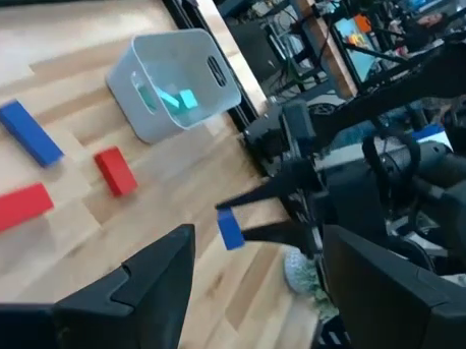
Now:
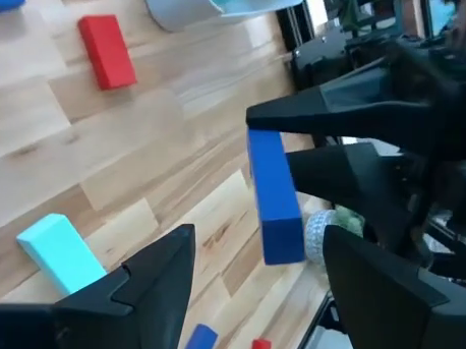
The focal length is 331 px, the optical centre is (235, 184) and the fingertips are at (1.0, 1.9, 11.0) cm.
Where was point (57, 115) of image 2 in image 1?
[91, 221]
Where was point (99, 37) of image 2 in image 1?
[109, 162]
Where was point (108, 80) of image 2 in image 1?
[119, 190]
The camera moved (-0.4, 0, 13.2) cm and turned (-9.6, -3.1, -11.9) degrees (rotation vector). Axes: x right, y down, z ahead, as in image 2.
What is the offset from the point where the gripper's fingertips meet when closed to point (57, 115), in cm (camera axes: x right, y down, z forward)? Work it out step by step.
Same point in image 1: (91, 221)
Lens distortion: small
With the camera's turn undone = (91, 221) rotated by (9.6, 3.1, 11.9) degrees = (113, 137)
Shift in x = 113 - 57 = 56 px
Pixels from centre = 113 - 235 = -122 px
Depth = (focal length * move right - pixels from centre * move ahead) / shift = (331 * (-0.4) - (-122) * 13.2) / 56 = (-132.4 - (-1610.4)) / 56 = 1478 / 56 = 26.4 cm
Right of the camera = (x - centre x) * depth / focal length = (57 - 235) * 26.4 / 331 = -14.2 cm
Down from the camera = (y - centre y) * depth / focal length = (115 - 184) * 26.4 / 331 = -5.5 cm
Offset = (right, down, depth) - fingertips = (-14.2, -5.5, 26.4) - (1.0, 1.9, 11.0) = (-15.2, -7.4, 15.4) cm
Between the fingers? no
